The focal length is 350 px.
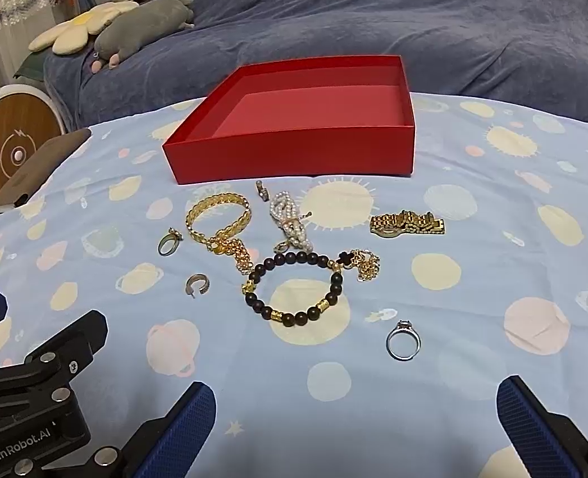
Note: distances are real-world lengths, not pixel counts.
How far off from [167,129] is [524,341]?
19.57 inches

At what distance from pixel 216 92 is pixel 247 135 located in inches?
6.71

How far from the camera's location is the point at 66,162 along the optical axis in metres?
0.491

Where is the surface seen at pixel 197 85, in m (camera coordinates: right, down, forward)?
(-0.300, -0.457, 0.935)

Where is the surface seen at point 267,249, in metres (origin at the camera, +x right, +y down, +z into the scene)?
(-0.020, 0.008, 0.261)

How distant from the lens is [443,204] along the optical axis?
0.267m

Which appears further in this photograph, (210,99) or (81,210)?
(210,99)

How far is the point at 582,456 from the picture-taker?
46mm

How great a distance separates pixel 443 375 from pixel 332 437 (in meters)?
0.071

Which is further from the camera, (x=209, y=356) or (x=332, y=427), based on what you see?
(x=209, y=356)

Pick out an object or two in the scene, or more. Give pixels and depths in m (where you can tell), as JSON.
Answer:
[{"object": "dark bead bracelet", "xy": [297, 289]}, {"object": "gold watch band", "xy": [409, 224]}, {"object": "empty red box", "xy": [297, 157], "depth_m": 0.306}, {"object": "pearl strand", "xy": [291, 222]}, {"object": "silver ring", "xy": [404, 342]}, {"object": "gold bangle", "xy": [218, 222]}]

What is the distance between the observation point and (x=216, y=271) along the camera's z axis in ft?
0.835

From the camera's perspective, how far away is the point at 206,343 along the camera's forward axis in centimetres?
21.0

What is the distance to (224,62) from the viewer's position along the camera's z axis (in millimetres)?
886

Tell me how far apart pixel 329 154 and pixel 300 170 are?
32mm

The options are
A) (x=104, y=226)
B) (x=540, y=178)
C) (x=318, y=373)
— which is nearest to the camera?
(x=318, y=373)

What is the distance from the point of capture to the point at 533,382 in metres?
0.149

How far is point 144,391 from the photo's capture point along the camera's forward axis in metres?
0.192
